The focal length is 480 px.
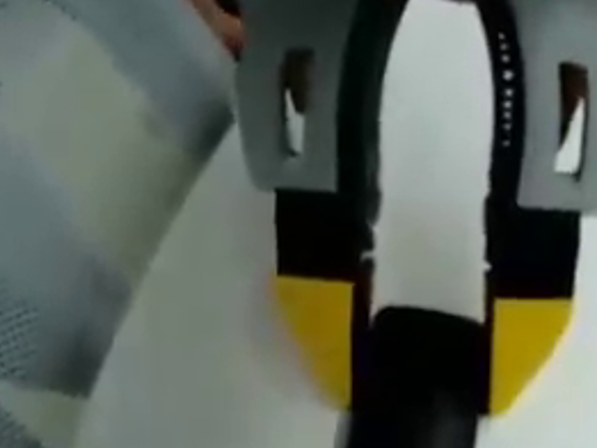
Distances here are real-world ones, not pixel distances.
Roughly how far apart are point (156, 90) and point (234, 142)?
0.051m

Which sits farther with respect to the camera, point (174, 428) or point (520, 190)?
point (174, 428)

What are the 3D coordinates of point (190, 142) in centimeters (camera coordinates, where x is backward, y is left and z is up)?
(-24.5, 5.6, 4.3)

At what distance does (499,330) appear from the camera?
4.40 inches

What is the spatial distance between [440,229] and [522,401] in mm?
72

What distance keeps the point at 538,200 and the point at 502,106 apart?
0.077ft

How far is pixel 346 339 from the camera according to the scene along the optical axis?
5.04 inches

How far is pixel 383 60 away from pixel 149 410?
13.6 cm

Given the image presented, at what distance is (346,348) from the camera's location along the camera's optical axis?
0.424 feet

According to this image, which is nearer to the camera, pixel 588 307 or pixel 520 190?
pixel 520 190

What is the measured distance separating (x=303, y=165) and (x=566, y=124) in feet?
0.198

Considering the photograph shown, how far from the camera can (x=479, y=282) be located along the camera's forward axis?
0.535 feet

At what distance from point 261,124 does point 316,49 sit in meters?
0.022

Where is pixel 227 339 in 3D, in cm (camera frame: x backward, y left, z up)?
(-17.0, 2.6, -4.0)

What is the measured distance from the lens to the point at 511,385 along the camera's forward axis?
119mm

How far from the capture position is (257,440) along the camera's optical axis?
147mm

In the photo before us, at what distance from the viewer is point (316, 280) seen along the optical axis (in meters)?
0.123

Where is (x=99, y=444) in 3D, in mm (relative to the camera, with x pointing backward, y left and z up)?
(-157, 78, -75)

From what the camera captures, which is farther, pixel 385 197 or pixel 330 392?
pixel 385 197

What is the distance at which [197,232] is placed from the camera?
201 millimetres

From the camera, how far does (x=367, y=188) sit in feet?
0.398

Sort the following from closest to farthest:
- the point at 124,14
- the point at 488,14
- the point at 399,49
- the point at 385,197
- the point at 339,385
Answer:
the point at 488,14
the point at 339,385
the point at 385,197
the point at 124,14
the point at 399,49

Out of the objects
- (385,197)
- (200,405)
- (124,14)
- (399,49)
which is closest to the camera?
(200,405)
